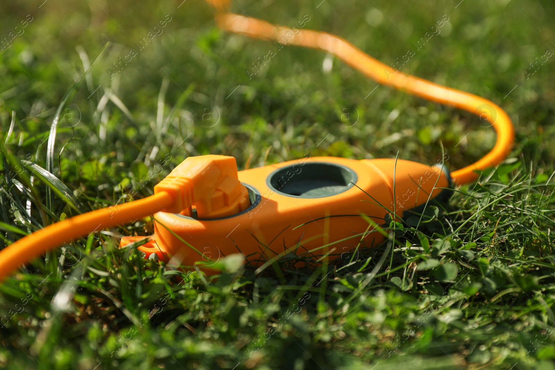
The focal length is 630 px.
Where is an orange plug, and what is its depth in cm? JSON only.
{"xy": [205, 187], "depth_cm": 35.4}
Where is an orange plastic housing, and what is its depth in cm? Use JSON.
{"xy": [300, 212], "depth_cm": 36.8}
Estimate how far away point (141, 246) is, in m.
0.38
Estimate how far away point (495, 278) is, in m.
0.34
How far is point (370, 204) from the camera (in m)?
0.39
